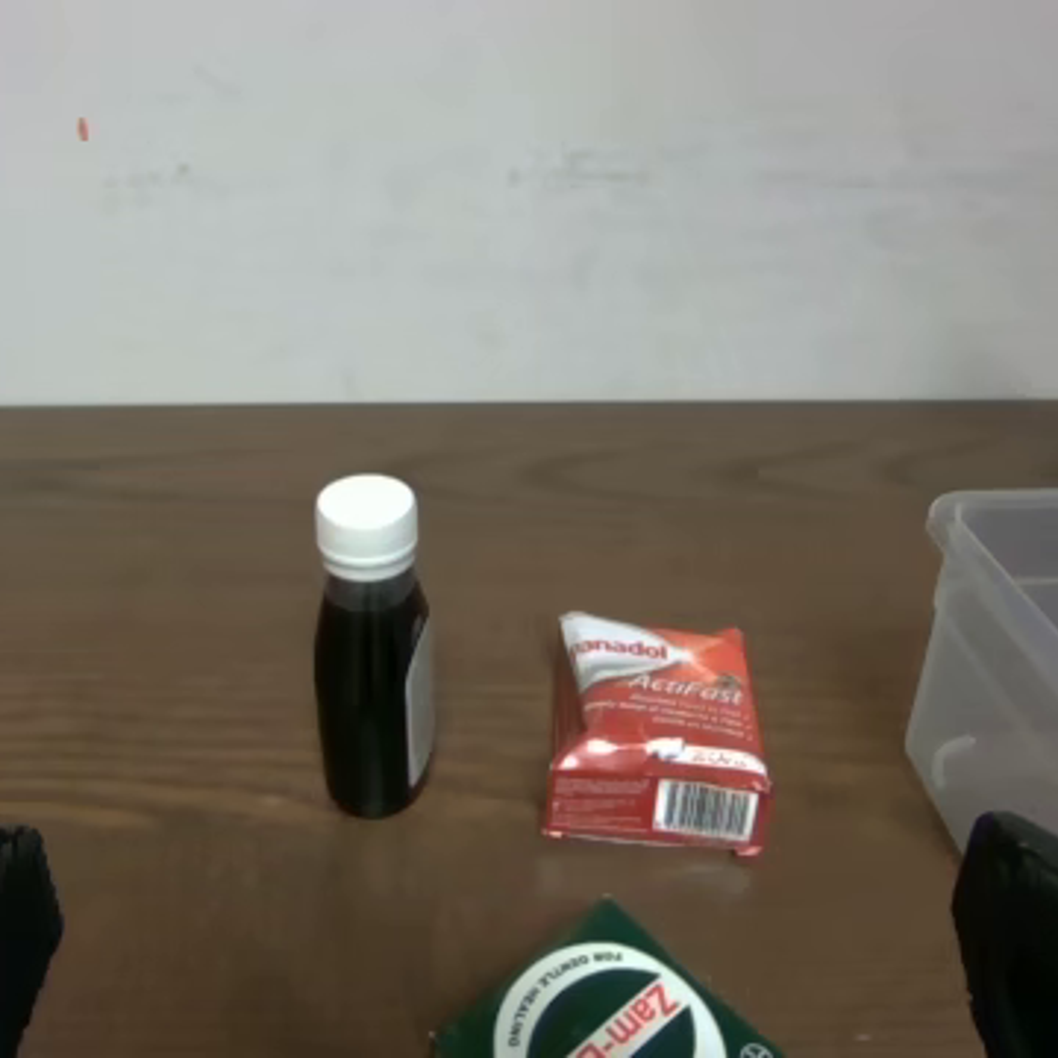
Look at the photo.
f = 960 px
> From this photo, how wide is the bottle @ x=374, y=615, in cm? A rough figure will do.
About 4 centimeters across.
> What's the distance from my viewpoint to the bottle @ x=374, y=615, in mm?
Around 283 millimeters.
